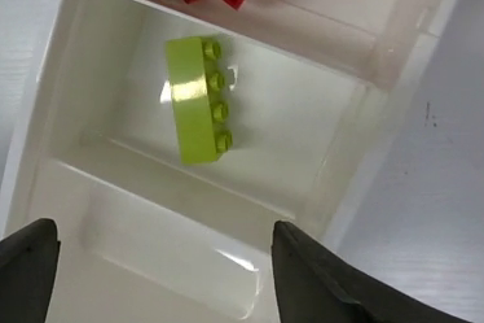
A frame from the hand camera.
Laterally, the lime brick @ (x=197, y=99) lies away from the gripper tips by 0.5 inches right.
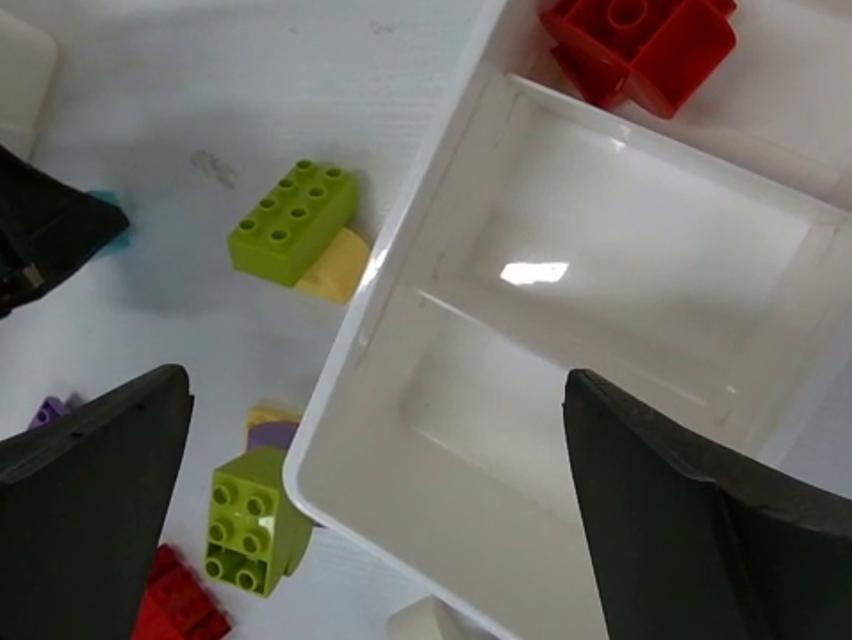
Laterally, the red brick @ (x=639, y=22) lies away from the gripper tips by 3.3 inches right.
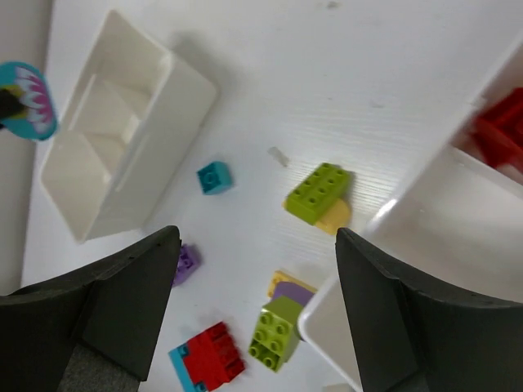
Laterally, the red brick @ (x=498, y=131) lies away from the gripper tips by 6.2 inches right.
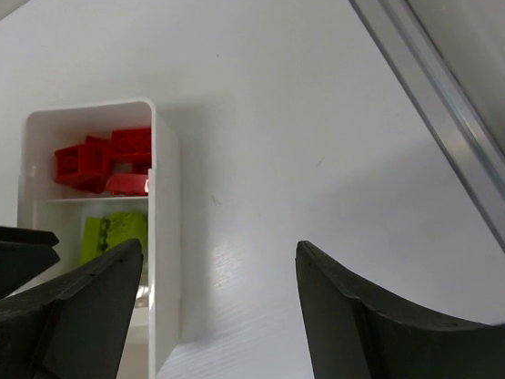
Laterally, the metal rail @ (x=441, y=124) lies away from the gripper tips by 8.8 inches right.
